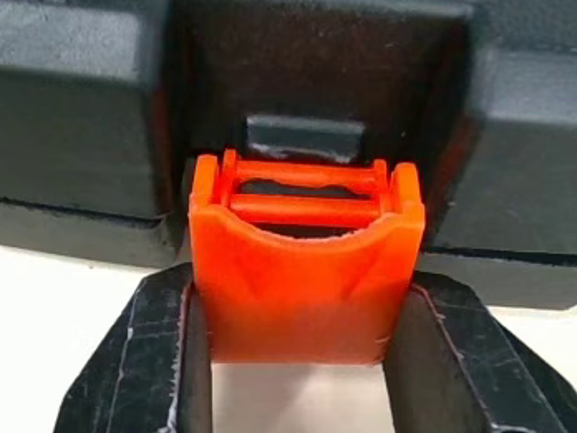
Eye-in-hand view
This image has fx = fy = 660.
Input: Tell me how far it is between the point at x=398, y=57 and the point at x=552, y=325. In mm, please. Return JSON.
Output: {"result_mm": 78}
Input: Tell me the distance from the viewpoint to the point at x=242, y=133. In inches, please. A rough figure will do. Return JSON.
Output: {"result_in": 4}
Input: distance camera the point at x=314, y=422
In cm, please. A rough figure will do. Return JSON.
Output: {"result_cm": 12}
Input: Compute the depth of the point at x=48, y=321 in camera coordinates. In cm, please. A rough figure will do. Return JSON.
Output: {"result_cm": 12}
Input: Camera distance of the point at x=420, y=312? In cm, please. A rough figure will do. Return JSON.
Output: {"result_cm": 8}
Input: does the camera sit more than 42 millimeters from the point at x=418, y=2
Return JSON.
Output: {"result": true}
